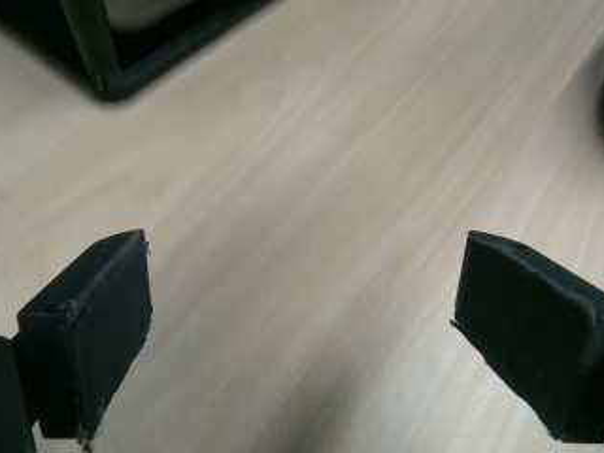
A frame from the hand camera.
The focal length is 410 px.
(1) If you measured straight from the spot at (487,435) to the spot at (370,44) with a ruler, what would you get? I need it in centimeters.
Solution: Approximately 20.4 centimeters
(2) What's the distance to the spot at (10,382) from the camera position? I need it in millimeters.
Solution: Approximately 52 millimeters
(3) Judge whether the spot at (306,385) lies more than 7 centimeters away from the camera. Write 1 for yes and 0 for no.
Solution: 1
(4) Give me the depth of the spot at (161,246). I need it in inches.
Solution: Approximately 6.4 inches
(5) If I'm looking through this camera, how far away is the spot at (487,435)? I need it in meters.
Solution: Approximately 0.140 meters
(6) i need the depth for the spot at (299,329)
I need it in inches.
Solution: Approximately 6.0 inches
